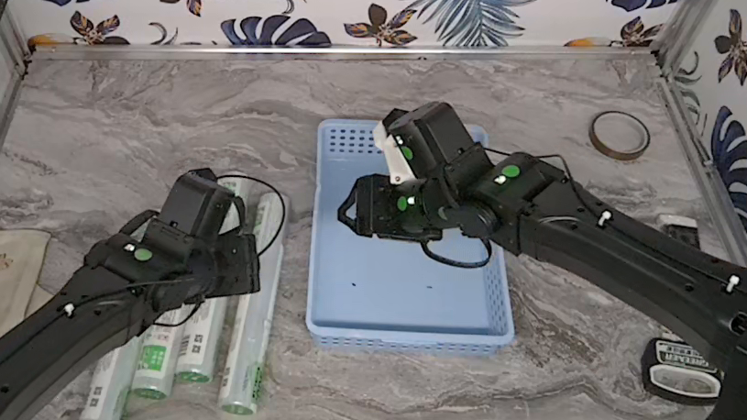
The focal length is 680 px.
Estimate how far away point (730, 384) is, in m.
0.454
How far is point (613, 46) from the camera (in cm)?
128.4
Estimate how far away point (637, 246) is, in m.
0.522
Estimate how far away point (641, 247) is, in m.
0.521
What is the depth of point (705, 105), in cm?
118.8
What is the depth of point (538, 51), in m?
1.282
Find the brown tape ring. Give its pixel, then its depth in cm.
(608, 149), 110.2 cm
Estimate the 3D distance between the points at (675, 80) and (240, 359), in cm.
93.9
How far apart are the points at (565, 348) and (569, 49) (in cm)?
60.2
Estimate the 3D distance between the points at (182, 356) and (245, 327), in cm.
8.4
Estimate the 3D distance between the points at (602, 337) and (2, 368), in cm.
75.2
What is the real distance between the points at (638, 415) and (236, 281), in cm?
53.0
